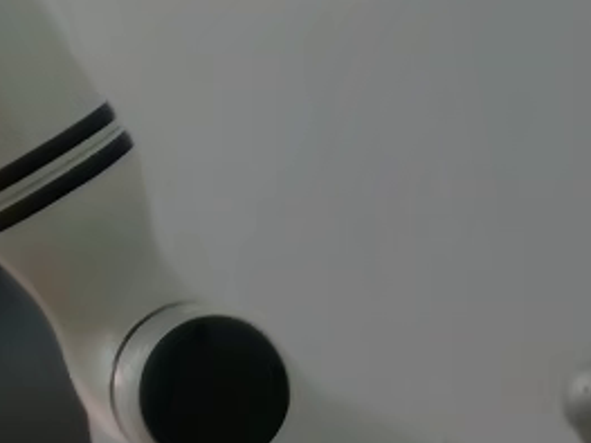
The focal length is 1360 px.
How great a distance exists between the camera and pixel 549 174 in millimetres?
802

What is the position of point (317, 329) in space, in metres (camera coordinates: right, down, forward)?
(0.013, 0.064, 0.813)

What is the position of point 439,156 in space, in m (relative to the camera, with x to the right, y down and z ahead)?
(0.085, -0.039, 0.807)

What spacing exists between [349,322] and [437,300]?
0.178ft

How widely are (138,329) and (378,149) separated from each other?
0.32 meters

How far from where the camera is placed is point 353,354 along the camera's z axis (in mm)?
812

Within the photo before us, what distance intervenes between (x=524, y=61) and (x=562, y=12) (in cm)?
3.6

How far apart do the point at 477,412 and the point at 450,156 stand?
6.12 inches

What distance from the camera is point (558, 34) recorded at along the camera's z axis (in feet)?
2.62

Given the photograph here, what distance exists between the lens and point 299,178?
0.81 m

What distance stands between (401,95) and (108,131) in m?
0.33

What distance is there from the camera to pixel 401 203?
810 millimetres

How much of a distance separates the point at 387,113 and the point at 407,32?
0.05m

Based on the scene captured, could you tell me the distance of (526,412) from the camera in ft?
2.65

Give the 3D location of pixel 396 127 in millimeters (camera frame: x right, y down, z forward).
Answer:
(60, -56, 809)

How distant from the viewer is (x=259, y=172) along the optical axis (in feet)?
2.68

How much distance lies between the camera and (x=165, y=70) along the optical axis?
2.688 ft

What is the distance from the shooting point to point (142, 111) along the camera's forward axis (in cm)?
82.0
